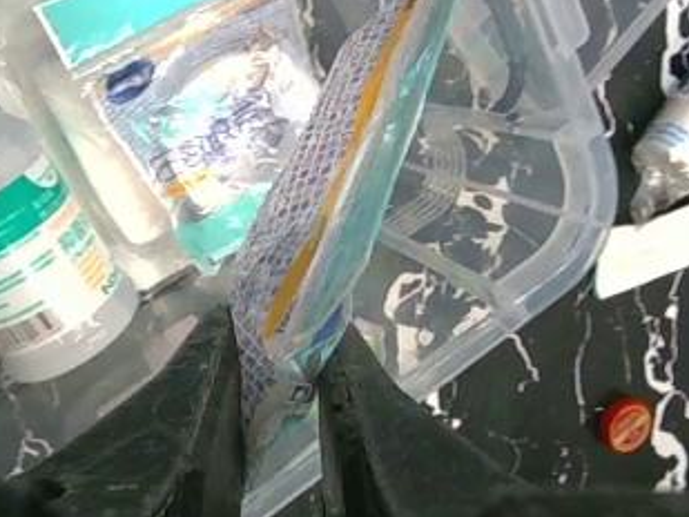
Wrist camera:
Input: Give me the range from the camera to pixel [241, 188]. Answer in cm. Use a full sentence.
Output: The distance from the camera to pixel [241, 188] is 26.7 centimeters.
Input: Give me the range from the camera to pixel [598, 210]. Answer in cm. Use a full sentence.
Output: The distance from the camera to pixel [598, 210] is 21.6 centimeters.
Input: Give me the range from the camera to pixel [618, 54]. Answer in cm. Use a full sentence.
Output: The distance from the camera to pixel [618, 54] is 35.2 centimeters.
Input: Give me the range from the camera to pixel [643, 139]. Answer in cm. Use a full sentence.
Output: The distance from the camera to pixel [643, 139] is 37.0 centimeters.
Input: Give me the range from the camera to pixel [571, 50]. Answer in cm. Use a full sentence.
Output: The distance from the camera to pixel [571, 50] is 20.1 centimeters.
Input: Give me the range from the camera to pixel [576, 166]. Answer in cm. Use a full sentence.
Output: The distance from the camera to pixel [576, 166] is 21.4 centimeters.
